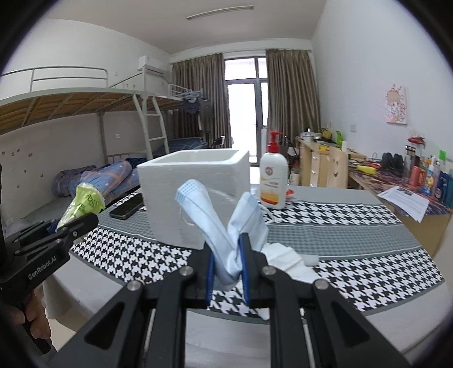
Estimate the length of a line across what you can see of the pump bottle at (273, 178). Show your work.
Actual span ≈ 19.4 cm
Opposite edges: (272, 208), (275, 131)
Span in the image = sqrt((275 - 272)^2 + (208 - 131)^2) = 77 px
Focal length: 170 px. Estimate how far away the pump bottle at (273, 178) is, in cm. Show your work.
Distance = focal length * actual span / span in the image = 170 * 19.4 / 77 = 42.8 cm
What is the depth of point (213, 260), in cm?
8.9
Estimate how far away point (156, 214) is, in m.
0.296
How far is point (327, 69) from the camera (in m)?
2.013
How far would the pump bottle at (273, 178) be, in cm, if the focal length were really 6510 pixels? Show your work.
Distance = focal length * actual span / span in the image = 6510 * 19.4 / 77 = 1640.2 cm
